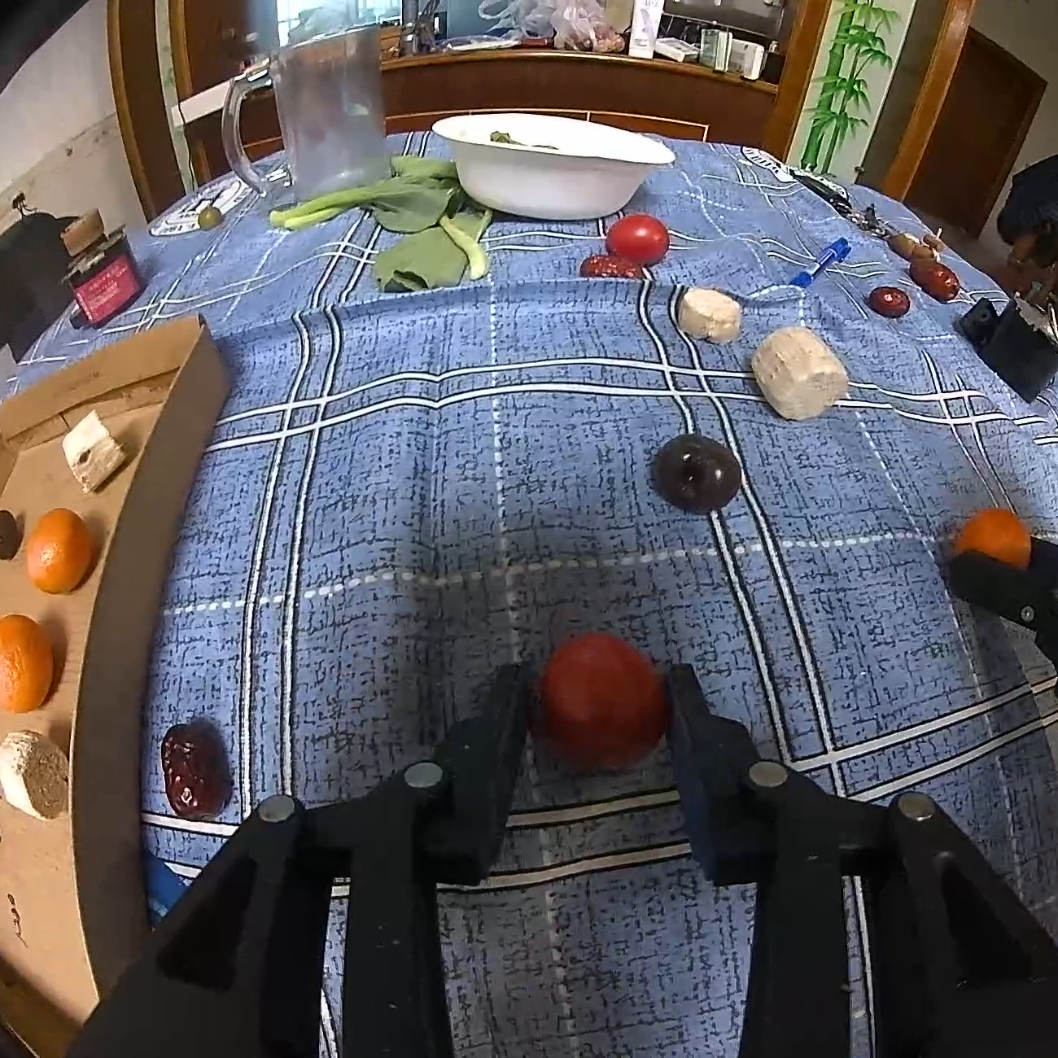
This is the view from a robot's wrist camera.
How far back from the lens is the red tomato? Reply in plain English. Answer: The distance from the camera to the red tomato is 4.1 inches.
From this vantage point, how far off is the red date? Reply in plain English. Answer: The camera sees the red date at a depth of 3.5 inches.
Would a ruler show the red tomato as wider than 3 inches? Answer: no
Would a 0.6 inches slot accommodate the dark plum widthwise? Answer: no
In this image, which is closer: the dark plum or the white bowl? Reply in plain English. Answer: When the dark plum and the white bowl are compared by distance to the camera, the closer is the dark plum.
